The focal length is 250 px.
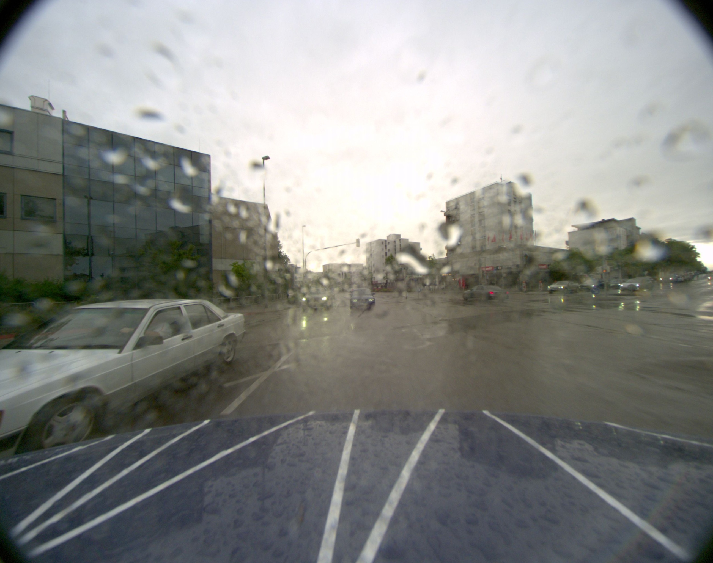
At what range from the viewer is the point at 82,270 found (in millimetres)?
20062

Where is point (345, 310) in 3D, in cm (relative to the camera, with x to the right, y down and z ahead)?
(-86, 181, 1748)

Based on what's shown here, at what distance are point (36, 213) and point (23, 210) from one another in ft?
1.89

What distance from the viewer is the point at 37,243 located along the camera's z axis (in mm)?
18763

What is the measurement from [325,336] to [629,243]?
328 feet

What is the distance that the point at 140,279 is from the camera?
22.1 m

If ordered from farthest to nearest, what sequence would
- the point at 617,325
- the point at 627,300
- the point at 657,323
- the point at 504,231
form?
the point at 504,231, the point at 627,300, the point at 657,323, the point at 617,325

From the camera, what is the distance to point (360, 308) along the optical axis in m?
18.3

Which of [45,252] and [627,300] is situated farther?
[627,300]

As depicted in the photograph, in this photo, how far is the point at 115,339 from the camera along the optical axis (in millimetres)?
3812

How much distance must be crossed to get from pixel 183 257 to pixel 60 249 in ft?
33.3

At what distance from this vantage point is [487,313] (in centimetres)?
1419

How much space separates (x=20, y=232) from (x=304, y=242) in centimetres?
2935

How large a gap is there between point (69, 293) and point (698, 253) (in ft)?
346

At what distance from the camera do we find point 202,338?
13.9 ft

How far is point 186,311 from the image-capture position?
418 cm

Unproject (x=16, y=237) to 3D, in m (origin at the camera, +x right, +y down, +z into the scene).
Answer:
(-24.87, -3.43, 18.21)

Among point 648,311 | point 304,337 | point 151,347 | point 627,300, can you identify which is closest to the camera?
point 151,347

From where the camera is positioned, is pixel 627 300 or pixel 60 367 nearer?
pixel 60 367

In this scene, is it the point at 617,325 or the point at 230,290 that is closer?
the point at 617,325

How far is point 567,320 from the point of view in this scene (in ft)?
36.4

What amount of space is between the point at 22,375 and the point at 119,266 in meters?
25.4

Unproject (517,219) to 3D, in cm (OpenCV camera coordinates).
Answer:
(3763, -1536, 5904)
